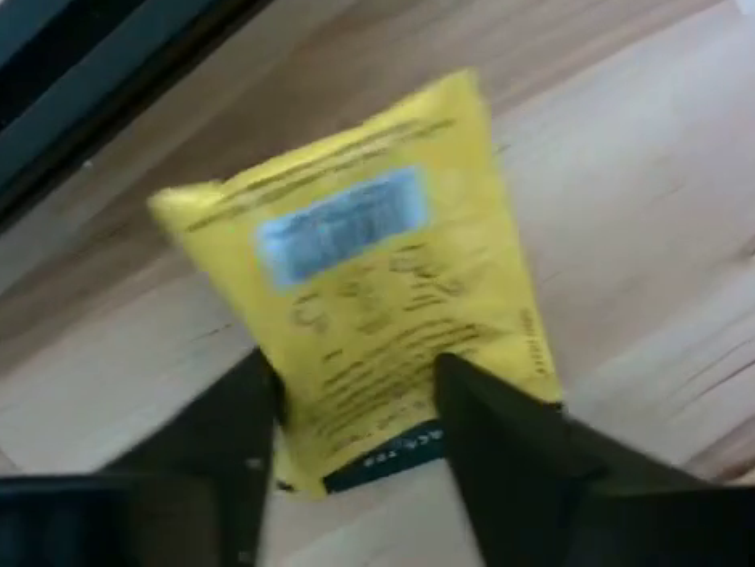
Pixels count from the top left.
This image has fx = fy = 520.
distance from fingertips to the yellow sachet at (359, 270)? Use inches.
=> ~1.4 in
